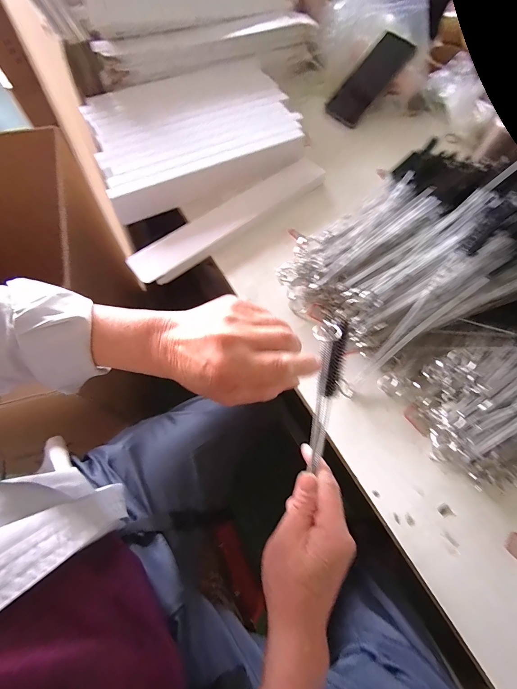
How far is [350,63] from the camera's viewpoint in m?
0.58

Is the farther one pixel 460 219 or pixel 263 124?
pixel 263 124

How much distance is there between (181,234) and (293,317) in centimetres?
20.1

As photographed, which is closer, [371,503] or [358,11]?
[371,503]

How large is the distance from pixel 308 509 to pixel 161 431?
0.922 ft

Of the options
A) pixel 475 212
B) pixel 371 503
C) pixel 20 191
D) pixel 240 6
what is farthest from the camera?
pixel 20 191

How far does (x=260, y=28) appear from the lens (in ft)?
1.70

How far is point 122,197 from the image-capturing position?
1.415ft

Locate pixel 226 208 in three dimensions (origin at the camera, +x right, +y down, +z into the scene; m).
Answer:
(-0.048, -0.203, 0.466)

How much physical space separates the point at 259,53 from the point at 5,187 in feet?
2.16

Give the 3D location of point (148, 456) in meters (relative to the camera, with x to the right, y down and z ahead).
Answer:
(-0.157, 0.160, 0.445)

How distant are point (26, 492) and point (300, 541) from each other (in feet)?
0.79

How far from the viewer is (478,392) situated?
1.144 ft

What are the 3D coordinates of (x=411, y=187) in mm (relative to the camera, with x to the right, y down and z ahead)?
(218, -224, 444)

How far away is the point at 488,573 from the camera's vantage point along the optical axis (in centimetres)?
31.7

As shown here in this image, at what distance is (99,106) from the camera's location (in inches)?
19.09

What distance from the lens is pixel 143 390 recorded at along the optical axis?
23.16 inches

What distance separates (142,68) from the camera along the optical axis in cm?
49.4

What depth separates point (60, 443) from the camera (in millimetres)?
457

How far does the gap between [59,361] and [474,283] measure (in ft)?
1.49

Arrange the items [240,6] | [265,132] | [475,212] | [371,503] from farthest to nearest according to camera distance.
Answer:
1. [240,6]
2. [265,132]
3. [475,212]
4. [371,503]

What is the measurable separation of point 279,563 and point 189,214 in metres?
0.47

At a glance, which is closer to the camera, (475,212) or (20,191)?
(475,212)
